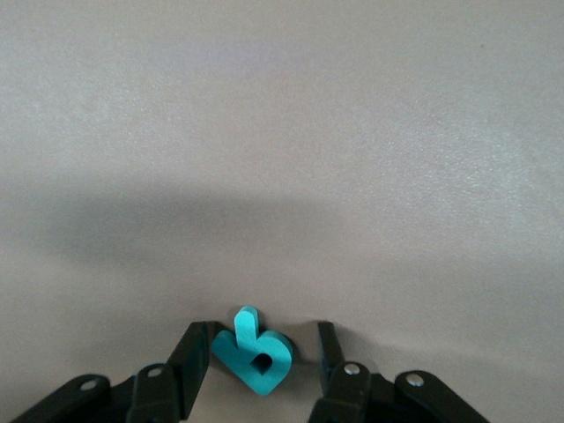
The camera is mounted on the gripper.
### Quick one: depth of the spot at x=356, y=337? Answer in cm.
15.4 centimetres

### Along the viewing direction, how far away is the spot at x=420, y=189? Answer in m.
0.148 metres

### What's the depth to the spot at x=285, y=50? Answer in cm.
14.9 centimetres

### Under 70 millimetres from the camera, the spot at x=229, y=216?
no

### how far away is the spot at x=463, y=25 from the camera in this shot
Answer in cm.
14.3 centimetres

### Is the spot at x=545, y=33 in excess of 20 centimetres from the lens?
no

